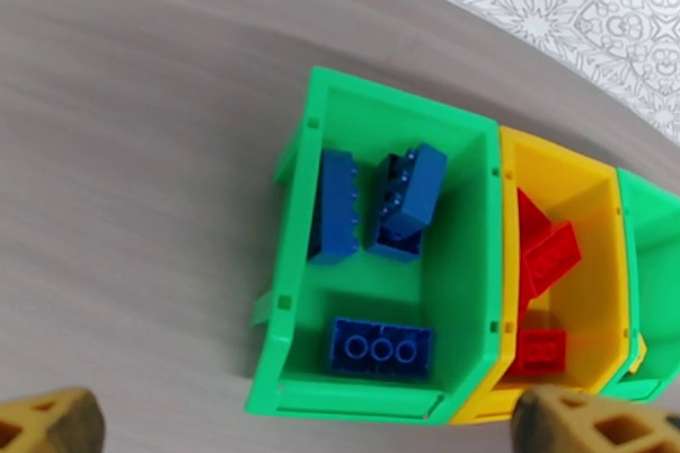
If you cut the photo in half but wanted to keep the part of the green plastic bin at <447, 292>, which half would you keep, right or left?
right

If fog creeps into the image from the bottom edge, which of the blue lego at <374, 349> or the blue brick at <412, 187> is swallowed first?
the blue lego

